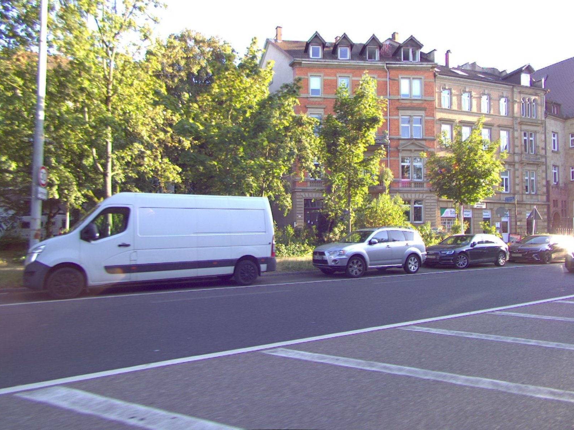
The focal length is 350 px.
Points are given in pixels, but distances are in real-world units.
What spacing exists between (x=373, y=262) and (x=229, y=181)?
5.66m

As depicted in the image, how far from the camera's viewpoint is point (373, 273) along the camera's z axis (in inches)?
480

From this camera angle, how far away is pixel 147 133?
1562 centimetres

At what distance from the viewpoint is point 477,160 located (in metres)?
17.6

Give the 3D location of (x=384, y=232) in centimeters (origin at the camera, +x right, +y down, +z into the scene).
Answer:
(348, 61, 1270)

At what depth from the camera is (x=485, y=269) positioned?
13.3 m

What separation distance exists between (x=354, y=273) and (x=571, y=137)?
1608 inches

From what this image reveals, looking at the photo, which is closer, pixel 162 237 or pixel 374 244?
pixel 162 237

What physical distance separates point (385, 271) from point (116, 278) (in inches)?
352

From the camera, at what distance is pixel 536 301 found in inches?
283

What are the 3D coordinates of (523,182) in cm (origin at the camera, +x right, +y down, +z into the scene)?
(2474, -328, 3715)

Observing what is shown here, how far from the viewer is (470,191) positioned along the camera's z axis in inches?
776

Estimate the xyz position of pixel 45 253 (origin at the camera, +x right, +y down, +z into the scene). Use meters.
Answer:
(-5.21, 0.81, 7.61)

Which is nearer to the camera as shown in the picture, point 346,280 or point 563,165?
point 346,280

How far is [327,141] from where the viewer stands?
14.3 metres

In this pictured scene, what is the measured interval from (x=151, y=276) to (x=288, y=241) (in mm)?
10323

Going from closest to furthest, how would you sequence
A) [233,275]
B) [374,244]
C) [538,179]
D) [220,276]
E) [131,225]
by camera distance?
[131,225] < [233,275] < [220,276] < [374,244] < [538,179]

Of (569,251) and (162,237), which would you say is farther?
(569,251)

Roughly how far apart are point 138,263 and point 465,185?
1704cm

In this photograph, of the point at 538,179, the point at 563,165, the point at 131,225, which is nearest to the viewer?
the point at 131,225

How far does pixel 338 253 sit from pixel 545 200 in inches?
1398

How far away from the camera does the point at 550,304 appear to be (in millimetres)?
6915

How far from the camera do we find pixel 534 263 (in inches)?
637
